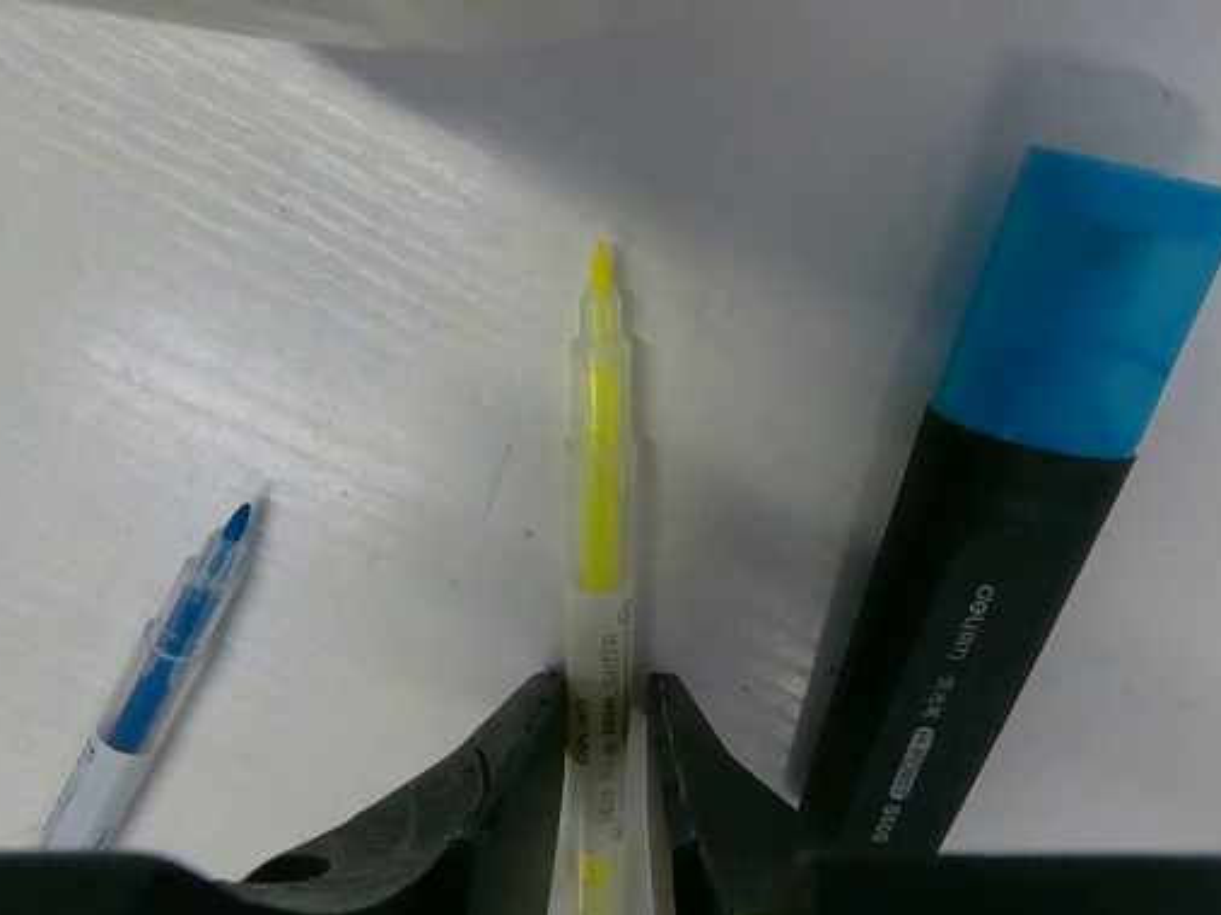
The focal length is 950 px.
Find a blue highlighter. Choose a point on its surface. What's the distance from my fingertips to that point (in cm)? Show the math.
Where the fingertips would meet: pixel (601, 694), depth ≈ 14.9 cm
Blue highlighter: pixel (1108, 252), depth ≈ 10.5 cm
Ahead = object depth - fingertip depth = 10.5 - 14.9 = -4.4 cm
Right of the fingertips ≈ 5.8 cm
Down from the fingertips ≈ -5.5 cm
Straight-line distance = √(ahead² + right² + down²) = √((-4.4)² + 5.8² + (-5.5)²) = 9.1 cm
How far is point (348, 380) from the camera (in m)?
0.127
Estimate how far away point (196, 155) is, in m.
0.114
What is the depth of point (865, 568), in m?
0.139
